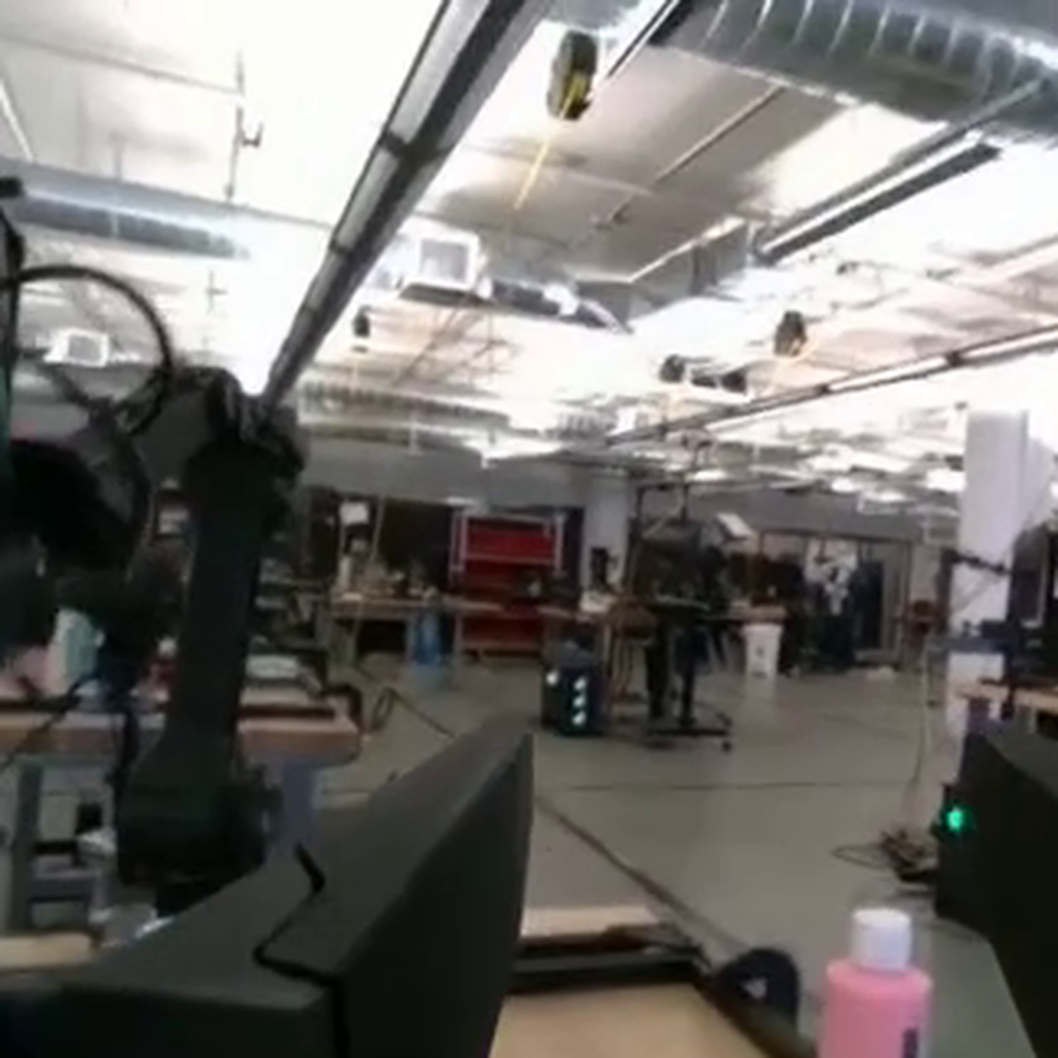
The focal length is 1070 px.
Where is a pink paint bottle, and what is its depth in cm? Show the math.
Location: (872, 1030)
Endpoints: (821, 1041), (926, 1047)
Apparent span = √((926 − 821)² + (1047 − 1041)²) = 105 px
Real span ≈ 4.6 cm
Depth = focal length × real span ÷ apparent span = 1070 × 4.6 ÷ 105 = 46.9 cm
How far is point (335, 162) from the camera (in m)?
4.37
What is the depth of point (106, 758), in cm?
178.4
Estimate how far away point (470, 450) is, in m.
6.05
